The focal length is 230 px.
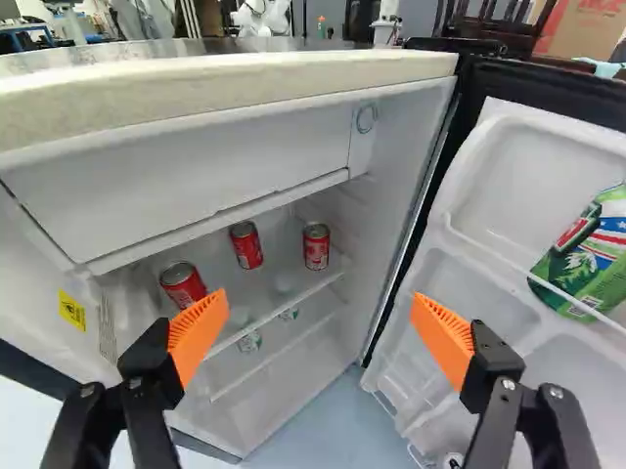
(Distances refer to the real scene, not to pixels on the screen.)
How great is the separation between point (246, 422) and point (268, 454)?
95 millimetres

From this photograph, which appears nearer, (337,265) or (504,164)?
(504,164)

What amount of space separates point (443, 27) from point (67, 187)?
96.72 inches

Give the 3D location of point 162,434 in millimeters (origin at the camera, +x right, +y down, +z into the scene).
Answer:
(-58, 69, 82)

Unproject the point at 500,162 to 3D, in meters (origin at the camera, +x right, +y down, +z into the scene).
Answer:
(0.188, -0.087, 0.245)

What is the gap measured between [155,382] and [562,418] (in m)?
0.170

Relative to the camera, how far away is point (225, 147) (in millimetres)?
220

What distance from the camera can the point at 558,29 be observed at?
151.3 cm

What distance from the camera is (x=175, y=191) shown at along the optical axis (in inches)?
8.52

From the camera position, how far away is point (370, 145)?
36.2 centimetres

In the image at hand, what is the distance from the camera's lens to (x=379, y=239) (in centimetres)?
45.6

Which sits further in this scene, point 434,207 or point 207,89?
point 434,207

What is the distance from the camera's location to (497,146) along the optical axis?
0.237 metres

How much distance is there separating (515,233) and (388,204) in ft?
0.592

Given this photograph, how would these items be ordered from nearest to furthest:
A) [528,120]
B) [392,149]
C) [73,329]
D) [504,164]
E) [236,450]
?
[73,329] → [528,120] → [504,164] → [392,149] → [236,450]

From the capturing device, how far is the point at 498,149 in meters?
0.238

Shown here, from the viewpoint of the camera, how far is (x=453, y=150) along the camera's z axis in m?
0.289

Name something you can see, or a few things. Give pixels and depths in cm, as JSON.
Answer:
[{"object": "fridge", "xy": [235, 90], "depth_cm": 13.4}, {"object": "clipped door", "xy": [505, 181], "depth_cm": 24.9}]
